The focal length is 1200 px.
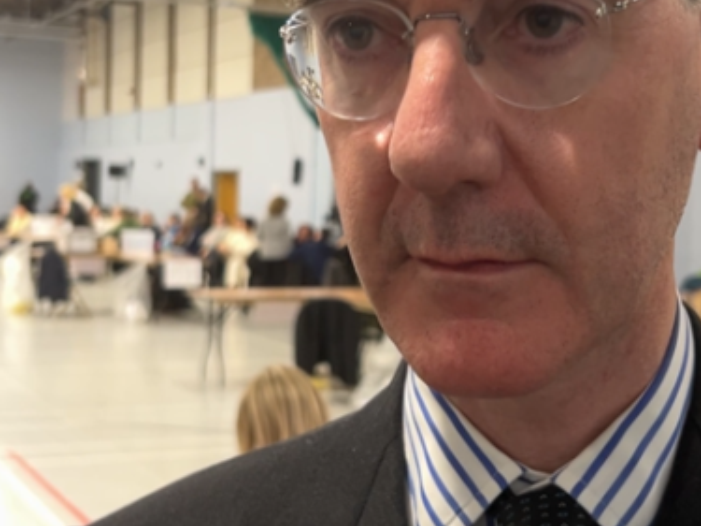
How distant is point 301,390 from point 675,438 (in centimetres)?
337

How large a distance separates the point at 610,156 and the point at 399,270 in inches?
6.2

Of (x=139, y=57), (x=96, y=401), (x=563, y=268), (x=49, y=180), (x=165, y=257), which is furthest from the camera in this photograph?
(x=49, y=180)

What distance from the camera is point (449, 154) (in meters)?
0.76

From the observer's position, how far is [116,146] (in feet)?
96.3

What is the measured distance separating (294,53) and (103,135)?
3053 centimetres

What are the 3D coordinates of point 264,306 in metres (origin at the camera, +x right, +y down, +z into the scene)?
(-1.11, 0.55, 15.64)

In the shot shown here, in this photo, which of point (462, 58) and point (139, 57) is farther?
point (139, 57)

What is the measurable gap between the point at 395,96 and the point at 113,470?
6.88 meters

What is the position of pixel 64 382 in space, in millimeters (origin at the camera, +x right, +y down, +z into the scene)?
(-2452, 1021, 10443)

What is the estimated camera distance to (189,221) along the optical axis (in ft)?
57.6

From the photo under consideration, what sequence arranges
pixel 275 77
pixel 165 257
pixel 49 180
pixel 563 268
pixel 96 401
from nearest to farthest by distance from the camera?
pixel 563 268 < pixel 96 401 < pixel 165 257 < pixel 275 77 < pixel 49 180

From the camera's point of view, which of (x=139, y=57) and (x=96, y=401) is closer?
(x=96, y=401)

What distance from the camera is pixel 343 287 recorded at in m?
12.6

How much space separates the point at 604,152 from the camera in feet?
2.53

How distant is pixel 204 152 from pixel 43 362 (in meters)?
12.2

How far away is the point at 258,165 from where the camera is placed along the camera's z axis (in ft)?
68.4

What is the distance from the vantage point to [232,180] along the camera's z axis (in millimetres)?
22535

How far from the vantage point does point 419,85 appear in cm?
78

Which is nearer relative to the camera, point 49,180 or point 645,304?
point 645,304

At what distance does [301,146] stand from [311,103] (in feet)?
61.1

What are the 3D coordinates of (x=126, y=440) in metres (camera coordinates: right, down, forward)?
(-1.51, 1.20, 8.23)

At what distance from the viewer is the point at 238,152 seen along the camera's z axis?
856 inches
